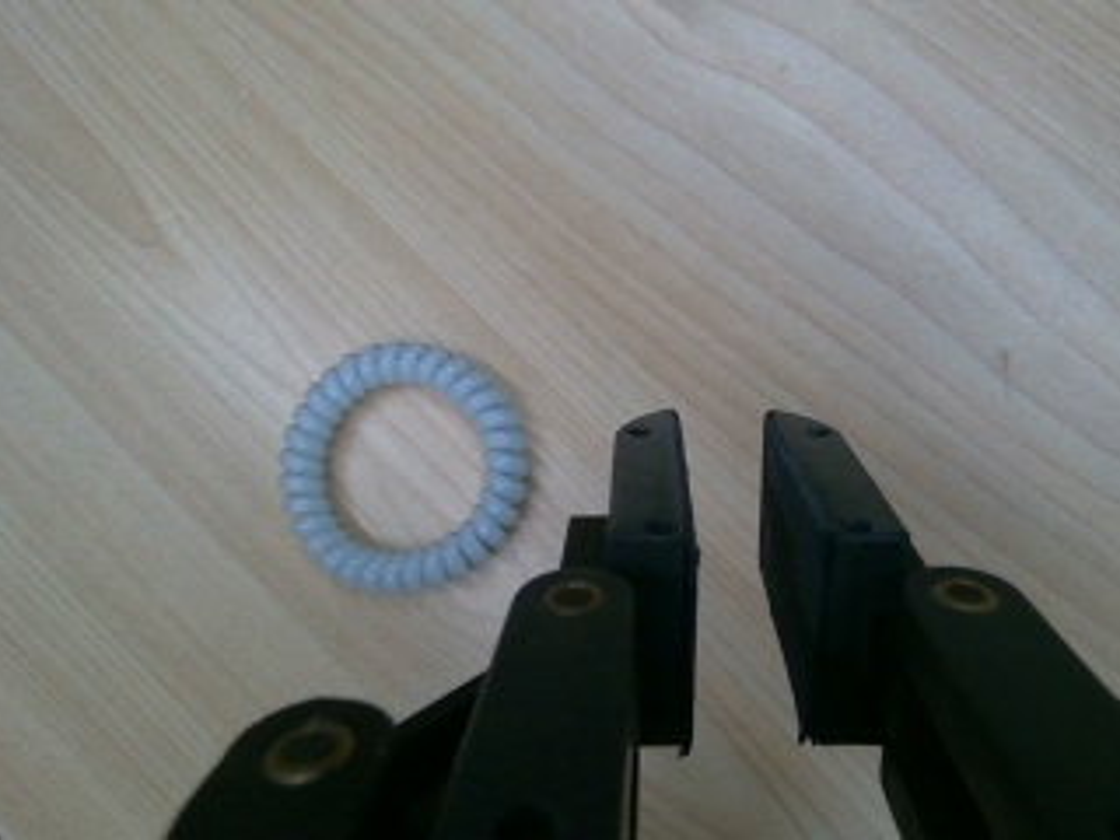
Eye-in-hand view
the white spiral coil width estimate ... 52 mm
